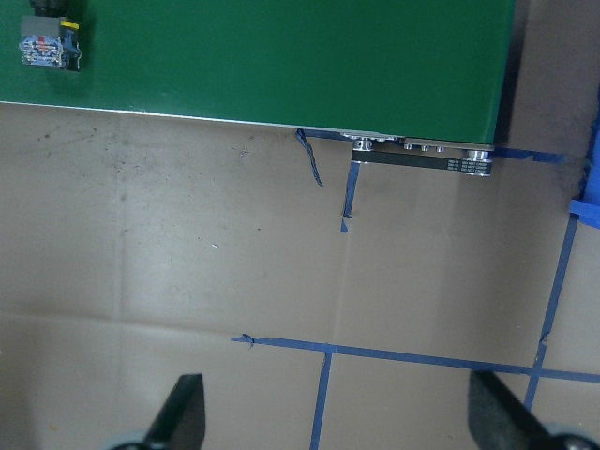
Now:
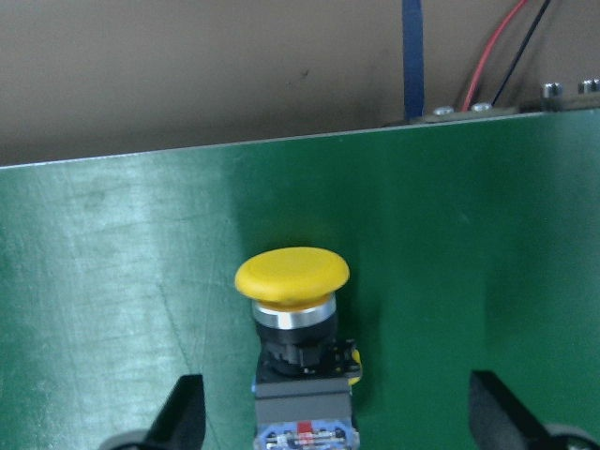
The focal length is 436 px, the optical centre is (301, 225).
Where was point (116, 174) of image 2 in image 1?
out of view
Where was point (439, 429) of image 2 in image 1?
[357, 107]
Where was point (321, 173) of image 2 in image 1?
out of view
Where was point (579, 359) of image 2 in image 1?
[429, 83]
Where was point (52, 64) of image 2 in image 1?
out of view
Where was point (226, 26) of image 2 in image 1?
out of view
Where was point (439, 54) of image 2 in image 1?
out of view
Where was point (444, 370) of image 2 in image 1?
[364, 76]
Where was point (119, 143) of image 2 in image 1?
out of view
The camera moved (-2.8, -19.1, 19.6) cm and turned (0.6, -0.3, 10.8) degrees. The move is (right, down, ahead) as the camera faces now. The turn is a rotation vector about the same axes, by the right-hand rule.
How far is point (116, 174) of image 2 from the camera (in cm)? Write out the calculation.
In image 1: out of view, so can't triangulate
Estimated depth ≈ 16.5 cm
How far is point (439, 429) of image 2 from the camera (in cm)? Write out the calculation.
In image 1: (357, 107)
Lens distortion: small
With the camera's turn undone = (357, 107) rotated by (-0.6, 0.3, -10.8) degrees = (337, 103)
Parallax in y = 103 - 429 = -326 px
Pixels from centre = 103 - 225 = -122 px
Depth = (focal length * move down - pixels from centre * move ahead) / parallax = (436 * (-19.1) - (-122) * 19.6) / (-326) = (-8327.6 - (-2391.2)) / (-326) = -5936.4 / (-326) = 18.2 cm
